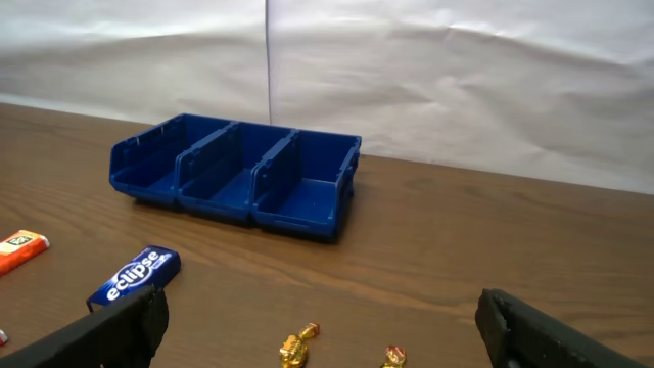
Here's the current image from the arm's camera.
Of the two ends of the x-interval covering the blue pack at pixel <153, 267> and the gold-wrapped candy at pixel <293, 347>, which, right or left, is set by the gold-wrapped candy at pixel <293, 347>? Right
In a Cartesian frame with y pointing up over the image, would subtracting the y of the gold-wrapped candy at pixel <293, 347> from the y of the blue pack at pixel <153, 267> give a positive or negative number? Positive
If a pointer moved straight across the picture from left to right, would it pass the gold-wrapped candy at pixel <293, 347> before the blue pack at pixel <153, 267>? No
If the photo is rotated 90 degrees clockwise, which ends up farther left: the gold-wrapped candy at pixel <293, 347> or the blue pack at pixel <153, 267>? The gold-wrapped candy
